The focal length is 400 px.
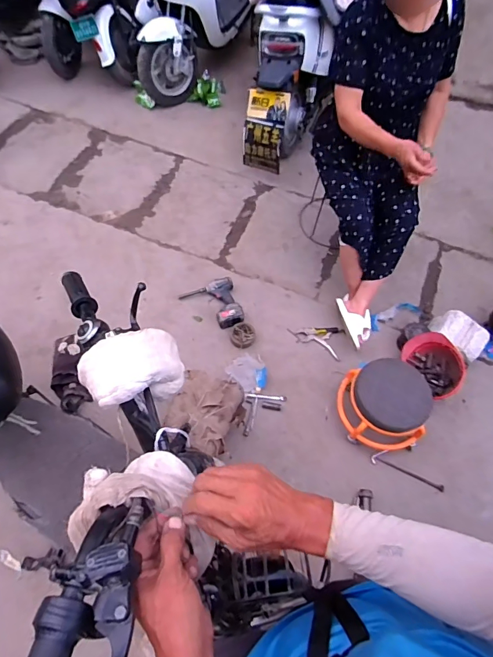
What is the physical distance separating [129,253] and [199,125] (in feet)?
3.591

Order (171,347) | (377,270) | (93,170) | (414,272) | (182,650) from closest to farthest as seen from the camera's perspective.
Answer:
(182,650) < (171,347) < (377,270) < (414,272) < (93,170)

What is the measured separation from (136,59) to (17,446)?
88.44 inches

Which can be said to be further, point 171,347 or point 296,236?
point 296,236

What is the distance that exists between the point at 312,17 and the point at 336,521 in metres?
2.044

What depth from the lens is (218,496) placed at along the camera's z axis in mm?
416

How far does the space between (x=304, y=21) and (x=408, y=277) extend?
1.239 m

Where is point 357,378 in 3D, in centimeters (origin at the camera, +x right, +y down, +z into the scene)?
(40.9, 18.5, 147.5)

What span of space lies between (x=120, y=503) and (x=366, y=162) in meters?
1.466

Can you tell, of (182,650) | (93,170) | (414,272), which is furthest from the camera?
(93,170)

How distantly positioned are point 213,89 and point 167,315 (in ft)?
5.216

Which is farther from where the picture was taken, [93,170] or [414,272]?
[93,170]

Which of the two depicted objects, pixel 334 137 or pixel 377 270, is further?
pixel 377 270

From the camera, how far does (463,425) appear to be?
5.193 feet

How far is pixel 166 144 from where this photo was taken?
7.807 ft

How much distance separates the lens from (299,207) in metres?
2.171

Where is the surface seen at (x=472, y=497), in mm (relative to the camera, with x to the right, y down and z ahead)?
(813, 607, 1434)

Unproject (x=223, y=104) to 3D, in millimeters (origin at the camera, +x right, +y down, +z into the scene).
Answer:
(-141, -1373, 2476)

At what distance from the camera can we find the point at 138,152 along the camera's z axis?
2.329m

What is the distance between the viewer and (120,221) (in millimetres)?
2070

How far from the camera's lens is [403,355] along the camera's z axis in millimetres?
1714

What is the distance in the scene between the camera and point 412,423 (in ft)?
4.622

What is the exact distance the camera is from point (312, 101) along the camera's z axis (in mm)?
2101
